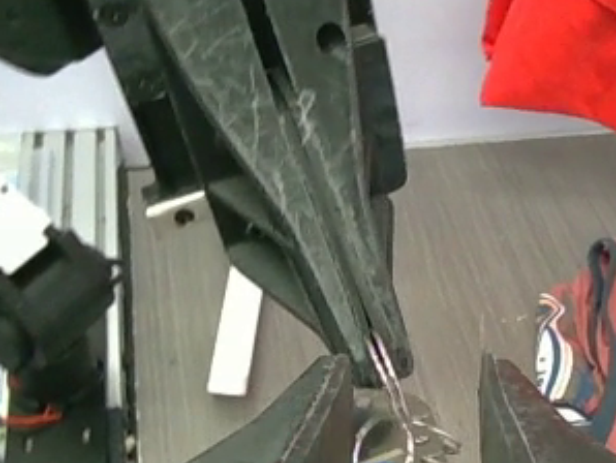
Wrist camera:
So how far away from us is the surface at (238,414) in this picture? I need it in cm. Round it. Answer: 64 centimetres.
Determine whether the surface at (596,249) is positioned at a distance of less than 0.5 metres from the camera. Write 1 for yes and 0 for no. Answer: 0
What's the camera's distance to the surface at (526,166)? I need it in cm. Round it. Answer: 86 centimetres.
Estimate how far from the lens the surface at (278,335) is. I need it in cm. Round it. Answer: 69 centimetres.
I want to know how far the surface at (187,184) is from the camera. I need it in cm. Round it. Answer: 25 centimetres.
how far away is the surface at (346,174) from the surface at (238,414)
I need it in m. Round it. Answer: 0.48 metres.
